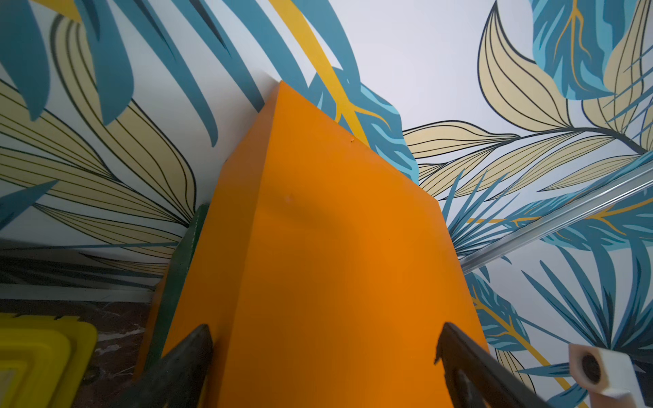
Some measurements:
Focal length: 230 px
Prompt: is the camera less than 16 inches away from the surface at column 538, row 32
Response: Yep.

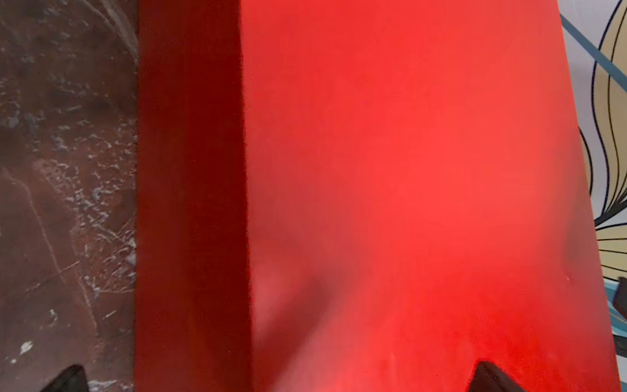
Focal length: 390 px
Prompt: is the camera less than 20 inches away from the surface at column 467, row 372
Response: Yep.

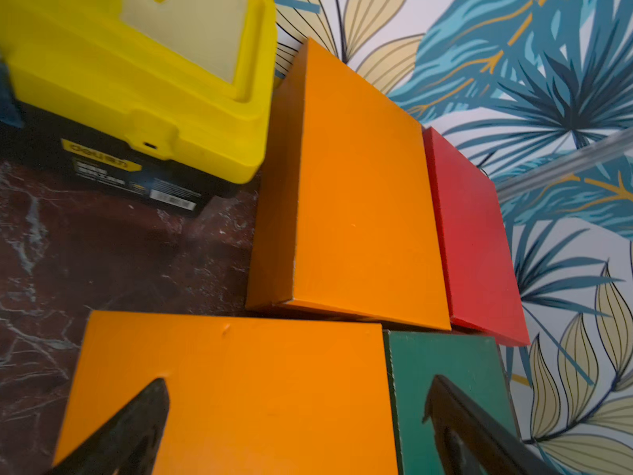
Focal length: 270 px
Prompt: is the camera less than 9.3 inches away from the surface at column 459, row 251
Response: Nope.

